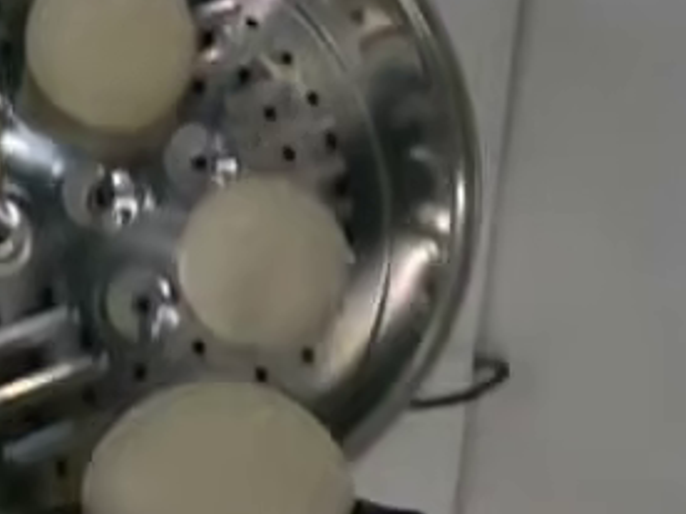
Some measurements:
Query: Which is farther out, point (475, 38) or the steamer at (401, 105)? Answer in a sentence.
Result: Comparing the steamer at (401, 105) and point (475, 38), the more distant object is point (475, 38).
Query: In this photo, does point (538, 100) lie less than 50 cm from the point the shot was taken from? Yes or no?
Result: No
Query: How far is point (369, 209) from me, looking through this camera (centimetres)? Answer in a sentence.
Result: Looking through the camera, point (369, 209) is about 40.2 cm away.
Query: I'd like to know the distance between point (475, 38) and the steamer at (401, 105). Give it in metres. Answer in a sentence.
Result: The distance from point (475, 38) to the steamer at (401, 105) is 0.307 m.
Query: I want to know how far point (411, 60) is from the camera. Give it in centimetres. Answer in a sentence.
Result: The camera sees point (411, 60) at a depth of 36.3 cm.
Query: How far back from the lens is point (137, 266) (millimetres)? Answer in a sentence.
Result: Looking through the camera, point (137, 266) is about 359 mm away.
